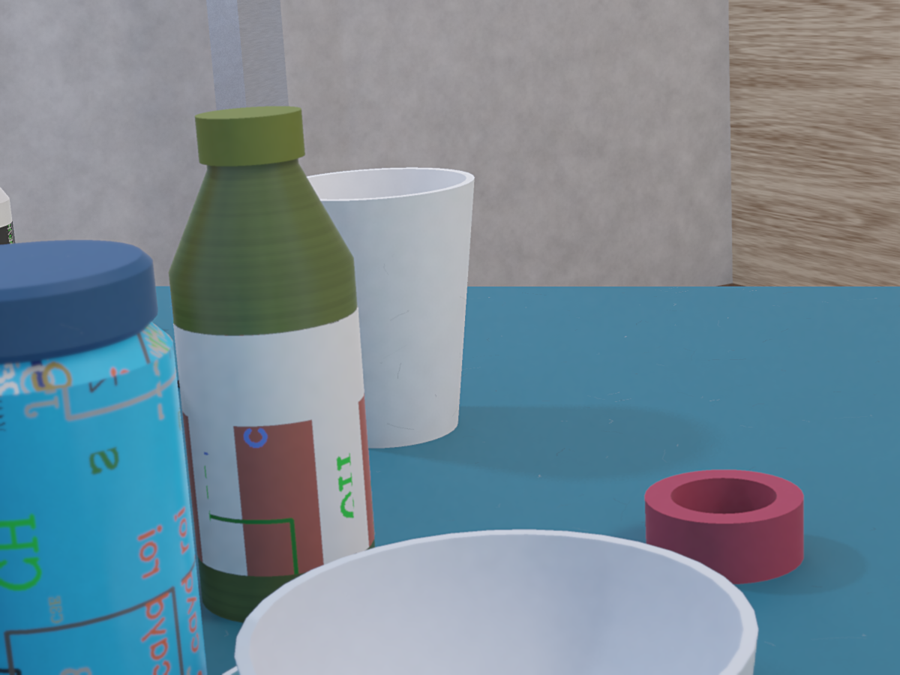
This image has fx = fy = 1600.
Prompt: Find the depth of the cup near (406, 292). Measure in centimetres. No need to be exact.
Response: 59 cm

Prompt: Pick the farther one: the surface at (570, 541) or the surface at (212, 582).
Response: The surface at (212, 582)

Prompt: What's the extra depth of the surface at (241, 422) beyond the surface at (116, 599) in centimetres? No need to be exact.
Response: 12 cm

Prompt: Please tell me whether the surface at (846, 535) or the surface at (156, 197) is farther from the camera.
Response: The surface at (156, 197)

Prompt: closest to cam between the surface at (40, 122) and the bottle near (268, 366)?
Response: The bottle near (268, 366)

